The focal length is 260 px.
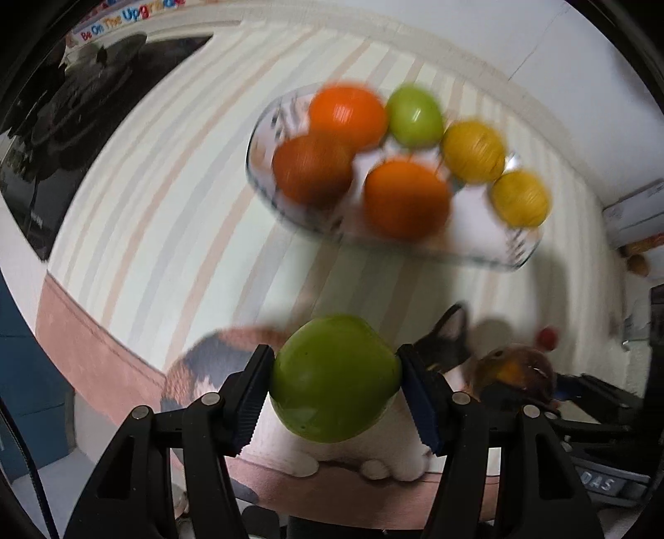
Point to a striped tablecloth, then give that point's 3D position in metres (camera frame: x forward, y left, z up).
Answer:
[174,199], at (0.181, 0.137, 0.071)

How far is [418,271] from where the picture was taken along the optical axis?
0.638ft

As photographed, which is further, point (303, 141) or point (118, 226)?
point (118, 226)

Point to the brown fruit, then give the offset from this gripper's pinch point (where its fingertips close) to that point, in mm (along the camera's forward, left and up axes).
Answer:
[515, 368], offset (-15, -107, -16)

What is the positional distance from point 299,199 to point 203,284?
95 mm

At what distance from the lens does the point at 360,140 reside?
0.17 m

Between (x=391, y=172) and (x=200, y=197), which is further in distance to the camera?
(x=200, y=197)

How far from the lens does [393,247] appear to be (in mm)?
192

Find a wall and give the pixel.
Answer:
(560, 82)

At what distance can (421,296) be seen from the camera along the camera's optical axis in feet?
0.63

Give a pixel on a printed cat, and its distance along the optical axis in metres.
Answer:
(443,352), 0.187 metres

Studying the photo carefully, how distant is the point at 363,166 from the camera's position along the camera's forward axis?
196 mm

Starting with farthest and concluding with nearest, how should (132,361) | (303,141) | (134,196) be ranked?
(134,196), (132,361), (303,141)

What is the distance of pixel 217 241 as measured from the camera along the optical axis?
0.18m

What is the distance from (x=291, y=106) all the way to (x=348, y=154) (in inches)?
3.68

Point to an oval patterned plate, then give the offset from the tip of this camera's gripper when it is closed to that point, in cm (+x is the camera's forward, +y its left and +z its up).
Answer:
(490, 248), offset (6.0, -13.6, 6.4)

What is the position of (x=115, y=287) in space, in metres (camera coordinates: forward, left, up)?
(0.163, 0.191, -0.005)

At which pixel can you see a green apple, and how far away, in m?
(333, 377), 0.085 m

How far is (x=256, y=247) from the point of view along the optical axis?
7.19 inches

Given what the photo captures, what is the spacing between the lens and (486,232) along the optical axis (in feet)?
0.65

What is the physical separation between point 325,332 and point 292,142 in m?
0.11

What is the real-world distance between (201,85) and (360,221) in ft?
0.84

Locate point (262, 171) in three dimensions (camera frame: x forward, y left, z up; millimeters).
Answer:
(171, 52, 82)
